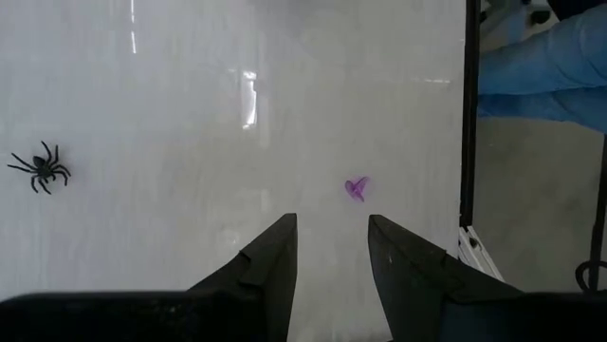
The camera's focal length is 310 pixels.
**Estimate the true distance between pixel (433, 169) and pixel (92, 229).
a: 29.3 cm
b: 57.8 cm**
a

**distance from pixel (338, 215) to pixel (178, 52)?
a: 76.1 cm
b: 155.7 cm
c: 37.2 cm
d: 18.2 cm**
d

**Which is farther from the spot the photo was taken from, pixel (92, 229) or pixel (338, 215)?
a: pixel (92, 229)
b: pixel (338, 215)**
b

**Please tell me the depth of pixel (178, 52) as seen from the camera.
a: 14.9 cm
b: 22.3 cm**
b

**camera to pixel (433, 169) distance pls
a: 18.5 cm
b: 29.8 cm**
b

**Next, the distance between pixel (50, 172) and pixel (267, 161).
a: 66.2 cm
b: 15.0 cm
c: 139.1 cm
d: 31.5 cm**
b

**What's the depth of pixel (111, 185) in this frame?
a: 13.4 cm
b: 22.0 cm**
b

